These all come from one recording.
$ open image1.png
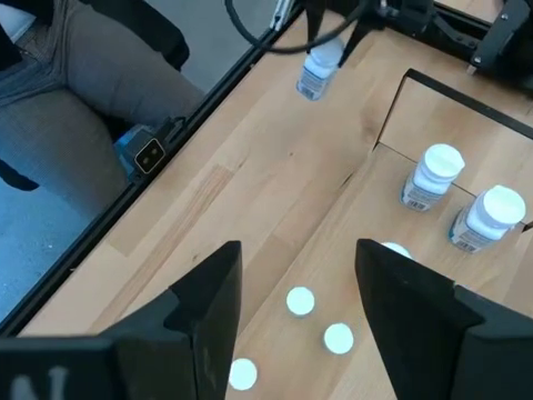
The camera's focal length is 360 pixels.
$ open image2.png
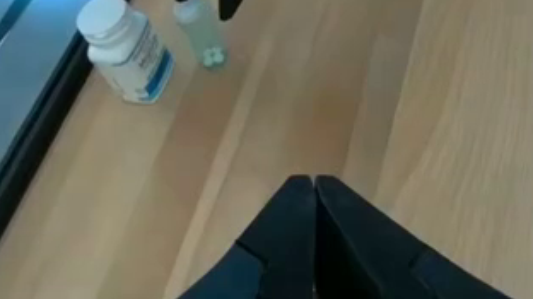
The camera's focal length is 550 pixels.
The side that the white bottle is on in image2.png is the left.
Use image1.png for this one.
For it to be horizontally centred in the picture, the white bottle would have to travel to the left.
